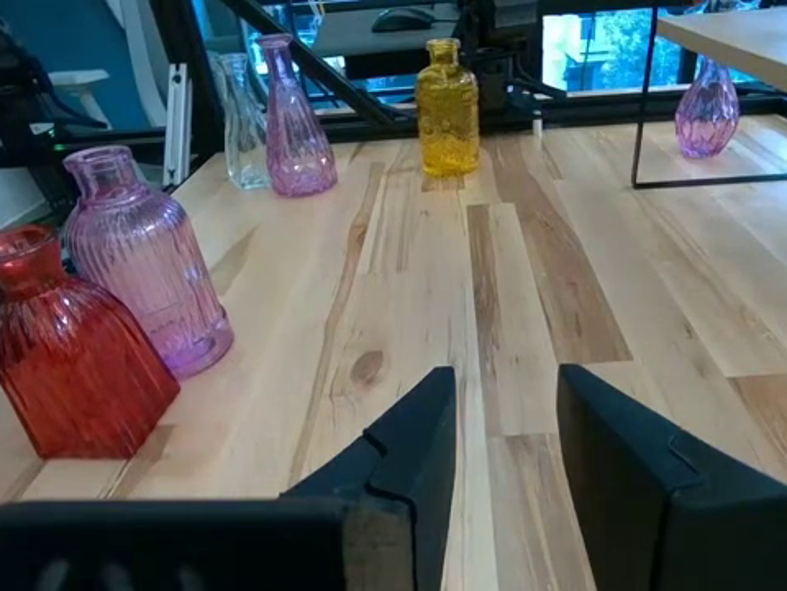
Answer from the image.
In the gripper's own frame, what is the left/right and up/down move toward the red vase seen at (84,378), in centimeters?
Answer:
left by 18.7, down by 6.7
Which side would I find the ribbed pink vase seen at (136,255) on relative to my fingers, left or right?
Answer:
left
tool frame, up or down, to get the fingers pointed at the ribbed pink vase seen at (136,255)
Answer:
down
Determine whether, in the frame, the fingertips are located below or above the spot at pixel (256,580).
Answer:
above
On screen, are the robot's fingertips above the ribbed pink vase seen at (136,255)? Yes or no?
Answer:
no
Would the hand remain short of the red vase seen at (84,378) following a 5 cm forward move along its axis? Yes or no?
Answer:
yes
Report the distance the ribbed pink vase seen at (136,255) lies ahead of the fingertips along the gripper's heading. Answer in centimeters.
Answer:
17.1
